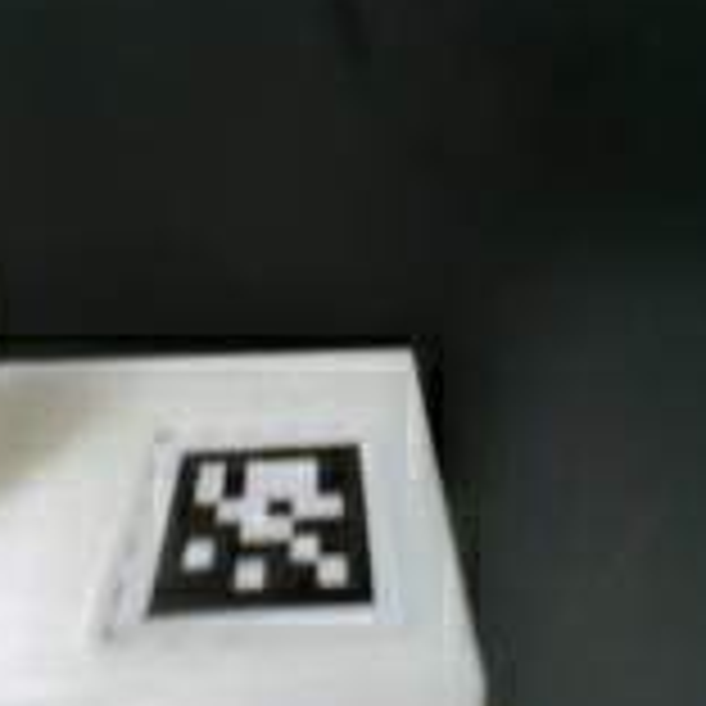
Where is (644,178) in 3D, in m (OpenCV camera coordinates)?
(0.037, -0.012, 0.093)

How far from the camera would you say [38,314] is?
10.5cm

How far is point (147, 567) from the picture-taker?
0.206ft

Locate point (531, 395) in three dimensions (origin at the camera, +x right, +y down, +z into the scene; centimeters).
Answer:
(2.5, 0.3, 9.9)

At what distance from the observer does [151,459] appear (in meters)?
0.075

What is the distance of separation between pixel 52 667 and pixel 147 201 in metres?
0.053

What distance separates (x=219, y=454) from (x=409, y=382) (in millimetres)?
25

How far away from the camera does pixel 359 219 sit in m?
0.097

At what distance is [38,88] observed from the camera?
0.324 ft

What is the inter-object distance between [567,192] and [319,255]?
3.3 cm

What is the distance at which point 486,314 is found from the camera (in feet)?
0.321

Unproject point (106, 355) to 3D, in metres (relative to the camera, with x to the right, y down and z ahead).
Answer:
(-0.036, 0.000, 0.105)

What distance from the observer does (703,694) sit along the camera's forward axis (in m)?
0.105

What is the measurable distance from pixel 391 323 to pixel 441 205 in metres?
0.011

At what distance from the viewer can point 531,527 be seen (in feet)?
0.337

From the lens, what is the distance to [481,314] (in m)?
0.098

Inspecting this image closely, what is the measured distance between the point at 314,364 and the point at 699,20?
0.173 feet

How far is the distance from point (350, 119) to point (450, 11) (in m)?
0.015
